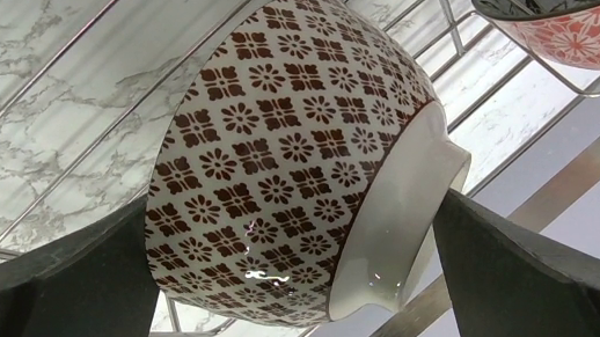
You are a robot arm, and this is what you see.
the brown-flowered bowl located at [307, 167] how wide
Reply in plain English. The brown-flowered bowl located at [307, 167] is approximately 6.7 cm in width.
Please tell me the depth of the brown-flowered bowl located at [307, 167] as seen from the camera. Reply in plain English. The depth of the brown-flowered bowl located at [307, 167] is 9.7 cm.
